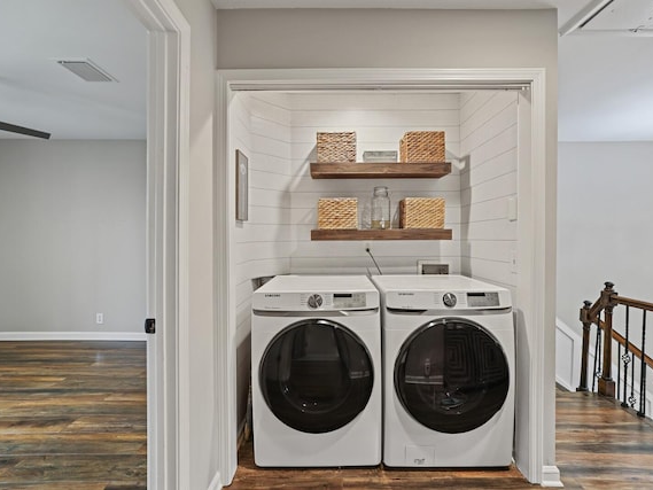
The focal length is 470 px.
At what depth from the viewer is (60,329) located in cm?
567

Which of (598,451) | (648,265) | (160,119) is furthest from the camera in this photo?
(648,265)

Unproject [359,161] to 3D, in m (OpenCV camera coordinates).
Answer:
(0.25, -0.63, 3.51)

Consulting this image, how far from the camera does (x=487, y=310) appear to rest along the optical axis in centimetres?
240

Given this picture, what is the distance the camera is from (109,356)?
494 cm

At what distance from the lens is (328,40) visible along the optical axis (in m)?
2.30

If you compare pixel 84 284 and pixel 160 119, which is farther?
pixel 84 284

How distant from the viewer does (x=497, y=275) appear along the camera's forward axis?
279 centimetres

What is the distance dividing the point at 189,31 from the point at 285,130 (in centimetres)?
158

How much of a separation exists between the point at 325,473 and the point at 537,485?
1.06 meters

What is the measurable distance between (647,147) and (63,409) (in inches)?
259

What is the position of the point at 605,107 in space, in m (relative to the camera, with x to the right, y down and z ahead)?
(2.52, -1.24, 4.18)

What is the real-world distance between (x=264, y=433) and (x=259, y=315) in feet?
2.05

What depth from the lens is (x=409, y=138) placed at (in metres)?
3.23

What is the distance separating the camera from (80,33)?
8.75 feet

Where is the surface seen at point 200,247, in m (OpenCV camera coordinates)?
(-0.55, 0.01, 2.07)

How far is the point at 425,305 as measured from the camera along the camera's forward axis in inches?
95.4

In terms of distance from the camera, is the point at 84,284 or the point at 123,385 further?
the point at 84,284

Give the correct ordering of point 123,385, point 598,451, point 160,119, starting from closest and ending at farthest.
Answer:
point 160,119 → point 598,451 → point 123,385

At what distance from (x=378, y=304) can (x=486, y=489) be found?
3.40ft

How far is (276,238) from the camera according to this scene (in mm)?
3408

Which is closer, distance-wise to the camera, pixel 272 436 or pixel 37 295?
pixel 272 436

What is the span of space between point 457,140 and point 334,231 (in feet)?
3.88
